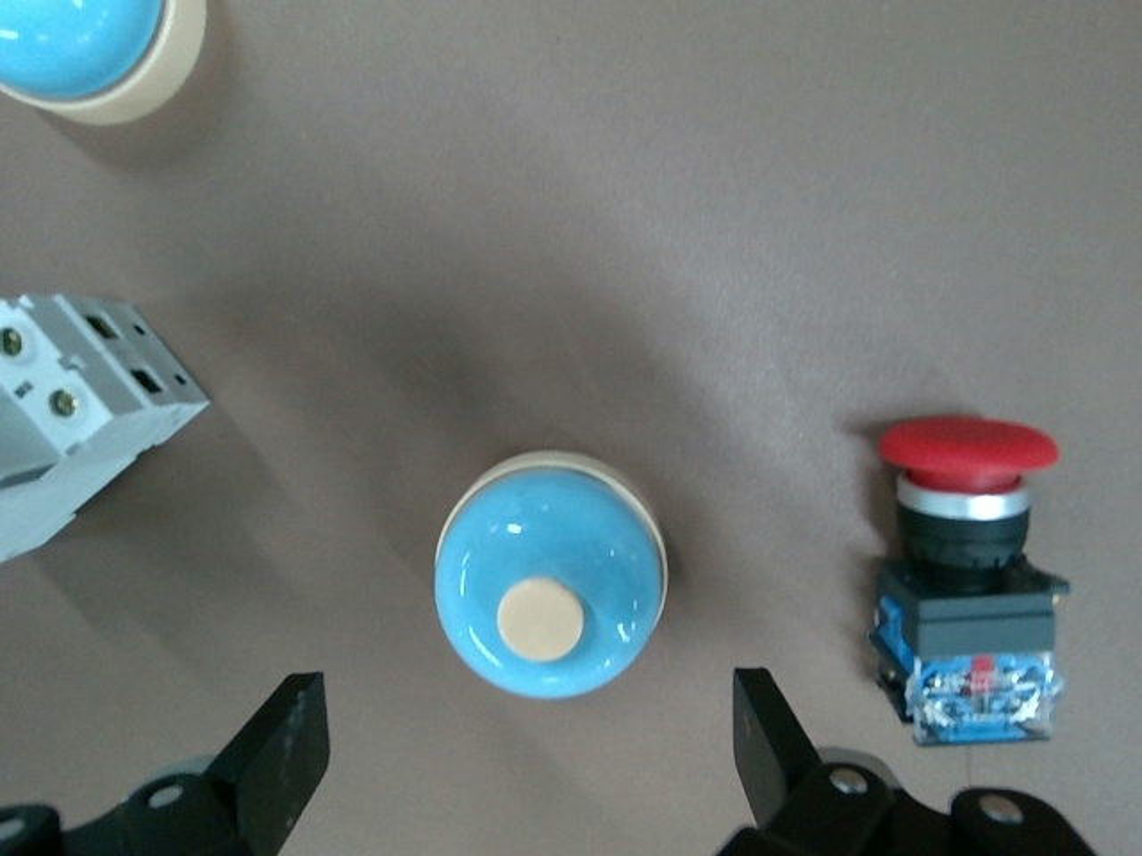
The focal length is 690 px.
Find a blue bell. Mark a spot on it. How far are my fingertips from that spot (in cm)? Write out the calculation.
Where the fingertips would meet: pixel (529, 682), depth ≈ 16.4 cm
Blue bell: pixel (552, 571), depth ≈ 16.0 cm
Forward = object depth − fingertip depth = 16.0 − 16.4 = -0.4 cm
Right of the fingertips ≈ 0.6 cm
Down from the fingertips ≈ -2.7 cm
Distance = √(forward² + right² + down²) = √((-0.4)² + 0.6² + (-2.7)²) = 2.8 cm
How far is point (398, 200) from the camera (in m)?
0.185
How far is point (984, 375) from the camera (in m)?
0.182
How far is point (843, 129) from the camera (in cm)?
17.5
